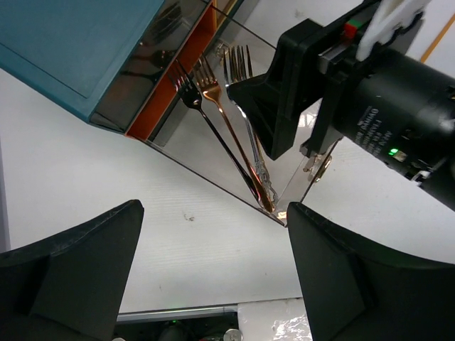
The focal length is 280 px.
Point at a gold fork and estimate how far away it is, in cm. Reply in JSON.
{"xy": [209, 85], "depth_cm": 34.6}
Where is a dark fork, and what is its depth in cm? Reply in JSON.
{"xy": [188, 92], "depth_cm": 34.2}
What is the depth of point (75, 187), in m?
0.430
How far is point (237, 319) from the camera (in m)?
0.434
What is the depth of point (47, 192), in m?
0.430
